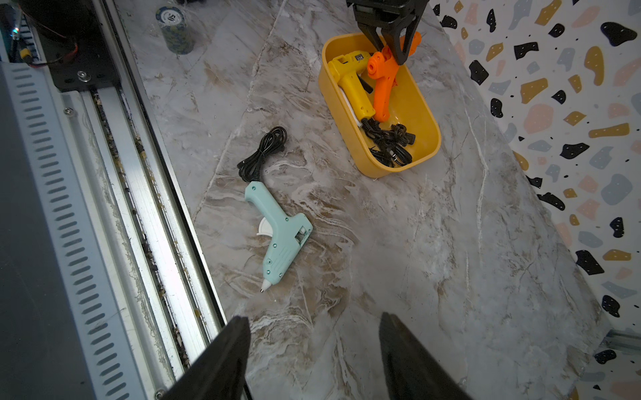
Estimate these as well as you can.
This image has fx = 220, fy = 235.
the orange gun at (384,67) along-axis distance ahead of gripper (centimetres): 33
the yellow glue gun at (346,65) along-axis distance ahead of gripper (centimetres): 36
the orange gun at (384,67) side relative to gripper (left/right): right
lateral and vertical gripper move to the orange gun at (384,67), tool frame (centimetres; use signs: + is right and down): [10, -10]
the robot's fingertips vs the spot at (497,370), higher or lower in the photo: higher
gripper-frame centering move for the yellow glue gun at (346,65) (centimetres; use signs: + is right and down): [5, -11]
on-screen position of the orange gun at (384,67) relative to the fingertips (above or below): above
